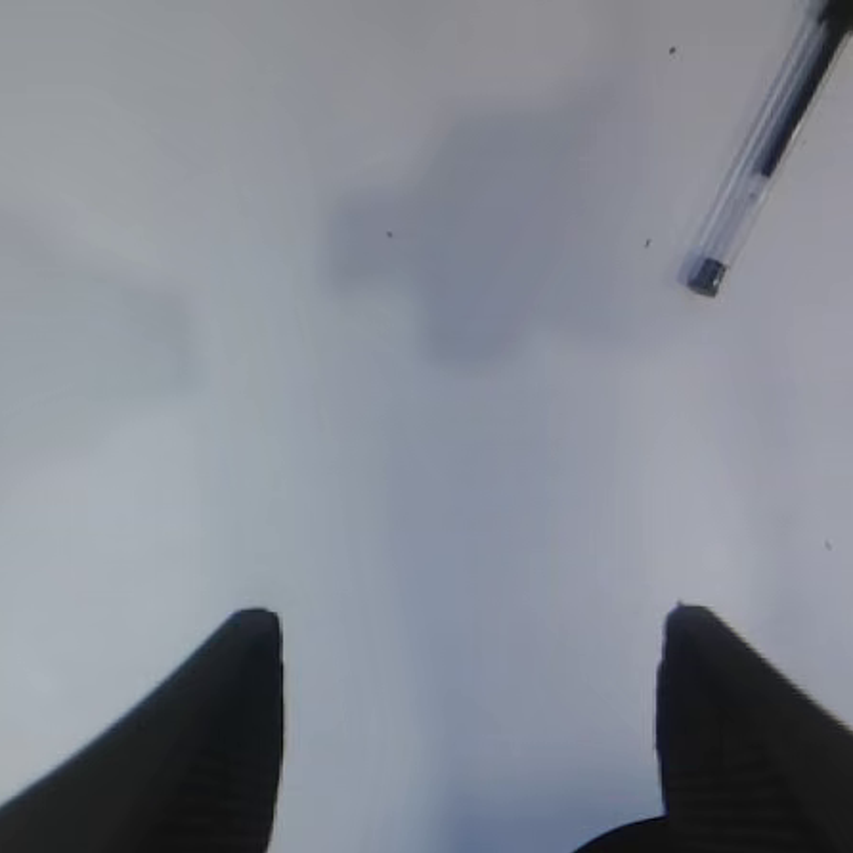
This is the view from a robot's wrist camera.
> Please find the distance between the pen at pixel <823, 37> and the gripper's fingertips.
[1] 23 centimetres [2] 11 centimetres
1
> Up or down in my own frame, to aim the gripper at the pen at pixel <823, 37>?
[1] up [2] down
1
